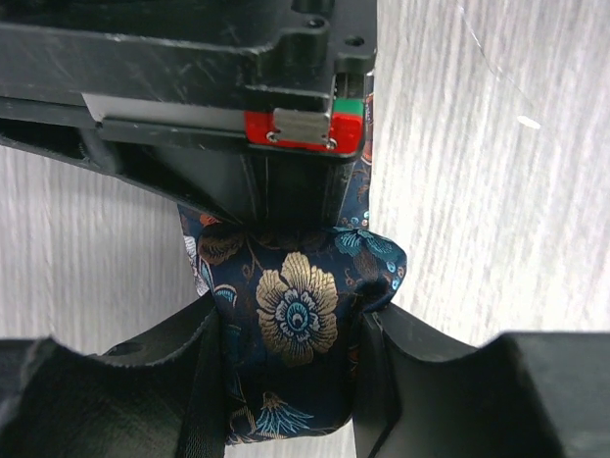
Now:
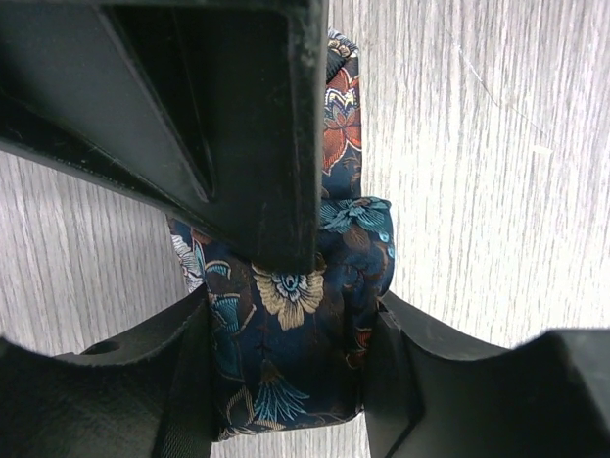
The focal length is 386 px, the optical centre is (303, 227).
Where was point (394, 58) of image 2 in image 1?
[399, 11]
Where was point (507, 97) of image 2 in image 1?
[503, 66]
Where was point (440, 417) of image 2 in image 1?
on the gripper
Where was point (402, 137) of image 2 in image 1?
[399, 91]
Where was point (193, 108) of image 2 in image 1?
moved
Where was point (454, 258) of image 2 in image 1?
[436, 219]
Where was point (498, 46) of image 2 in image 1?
[500, 15]
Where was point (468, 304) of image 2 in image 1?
[444, 268]
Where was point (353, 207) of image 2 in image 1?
moved
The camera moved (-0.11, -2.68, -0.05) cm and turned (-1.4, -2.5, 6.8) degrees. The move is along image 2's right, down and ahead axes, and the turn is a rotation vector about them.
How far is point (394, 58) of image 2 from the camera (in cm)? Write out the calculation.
Match in image 1: (399, 11)
Lens distortion: small
Corrected for the turn = (399, 11) rotated by (1.4, 2.5, -6.8) degrees = (391, -15)
Disparity in y = -15 − 58 = -73 px
Pixels from centre = -15 − 227 = -242 px
Depth = (focal length × move down − pixels from centre × move ahead) / disparity = (386 × (-2.68) − (-242) × (-0.05)) / (-73) = (-1034.48 − 12.1) / (-73) = -1046.58 / (-73) = 14.3 cm
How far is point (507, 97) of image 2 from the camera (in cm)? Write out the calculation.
Match in image 1: (503, 66)
Lens distortion: small
Corrected for the turn = (503, 66) rotated by (1.4, 2.5, -6.8) degrees = (505, 26)
Disparity in y = 26 − 97 = -71 px
Pixels from centre = 26 − 227 = -201 px
Depth = (focal length × move down − pixels from centre × move ahead) / disparity = (386 × (-2.68) − (-201) × (-0.05)) / (-71) = (-1034.48 − 10.05) / (-71) = -1044.53 / (-71) = 14.7 cm
